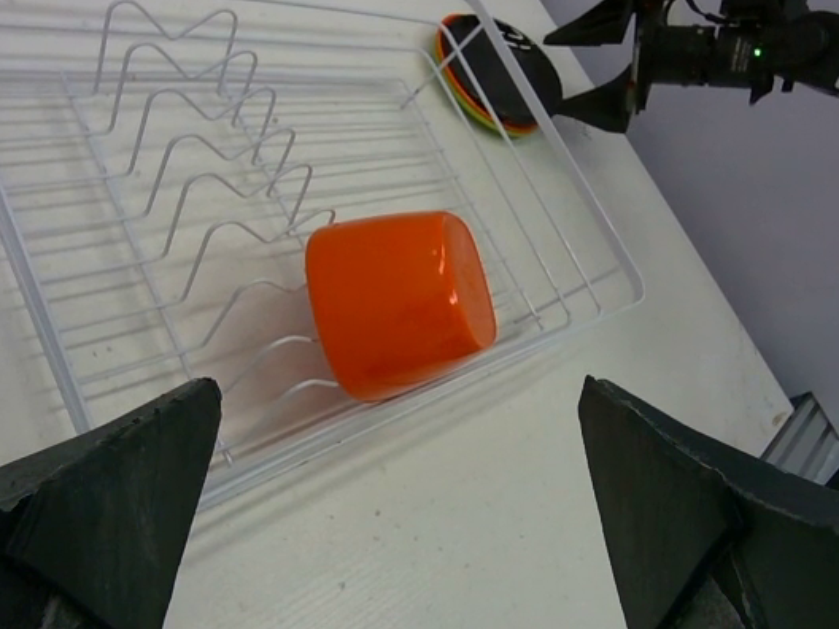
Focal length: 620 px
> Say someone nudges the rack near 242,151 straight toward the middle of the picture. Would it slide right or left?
right
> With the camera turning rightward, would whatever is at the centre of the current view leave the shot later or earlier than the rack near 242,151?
later
